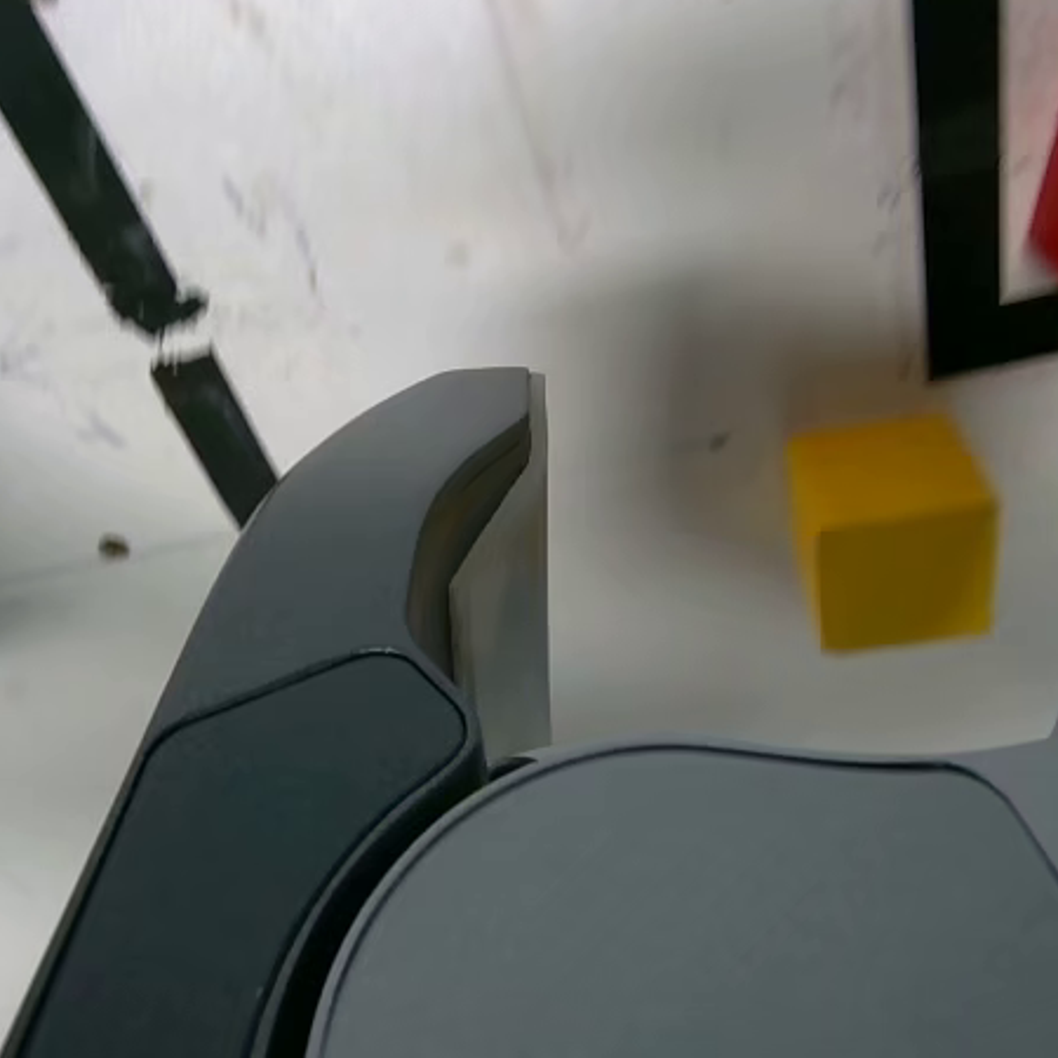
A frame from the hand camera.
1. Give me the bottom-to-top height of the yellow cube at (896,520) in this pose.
~3.9 centimetres
